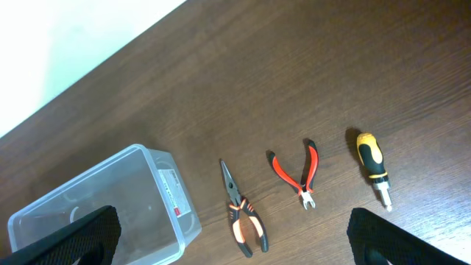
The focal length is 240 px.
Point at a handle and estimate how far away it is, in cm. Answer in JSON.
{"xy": [370, 153], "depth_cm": 34.8}
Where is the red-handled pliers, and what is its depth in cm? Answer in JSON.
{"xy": [303, 188], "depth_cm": 38.7}
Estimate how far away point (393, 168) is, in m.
0.363
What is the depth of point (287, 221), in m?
0.395
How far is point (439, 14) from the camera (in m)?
0.369
